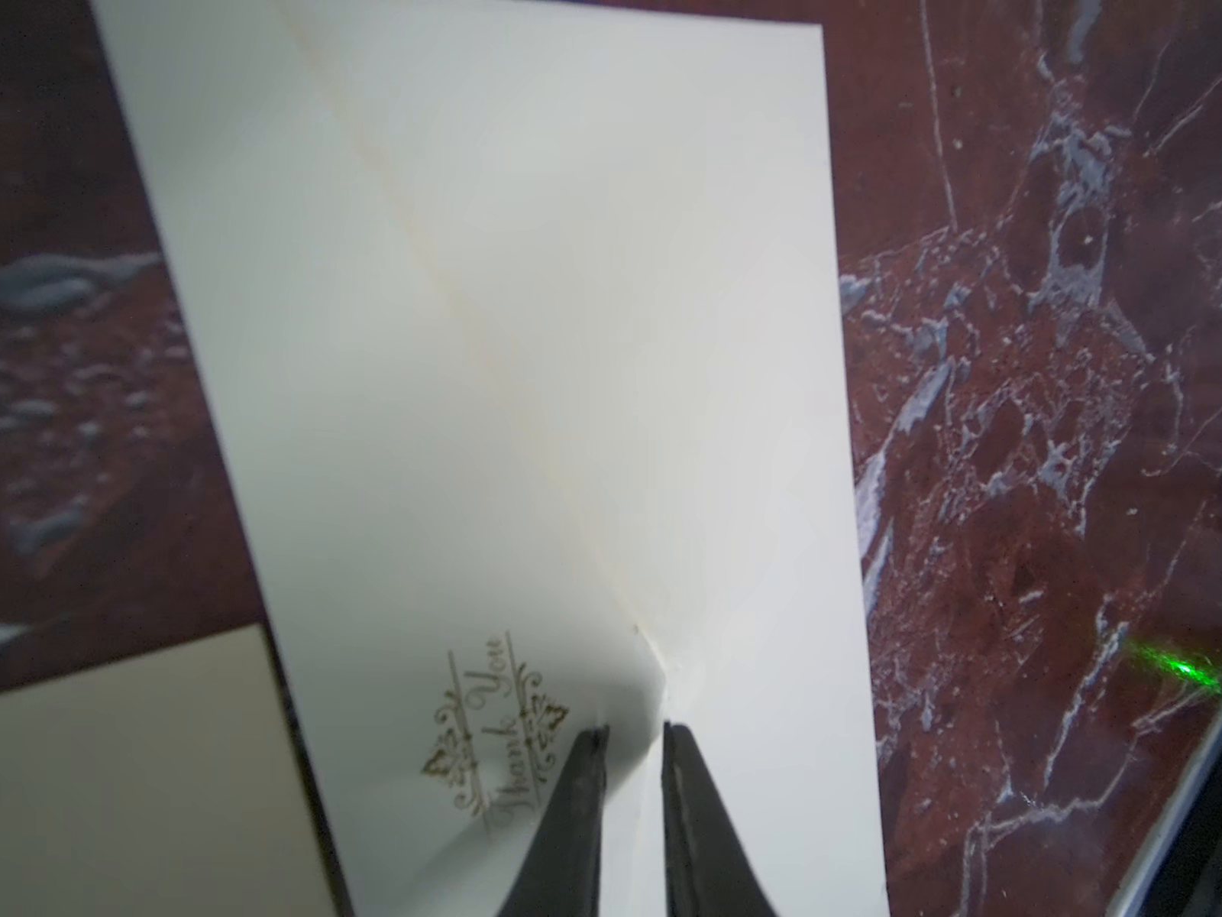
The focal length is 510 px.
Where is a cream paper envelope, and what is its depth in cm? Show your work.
Position in the image: (534, 358)
Edge pixels: (229, 478), (849, 431)
Span in the image = √((849 − 229)² + (478 − 431)²) = 622 px
Real span ≈ 11.3 cm
Depth = focal length × real span / span in the image = 510 × 11.3 / 622 = 9.3 cm
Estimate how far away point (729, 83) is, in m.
0.10
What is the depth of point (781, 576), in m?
0.11
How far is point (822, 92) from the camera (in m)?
0.10
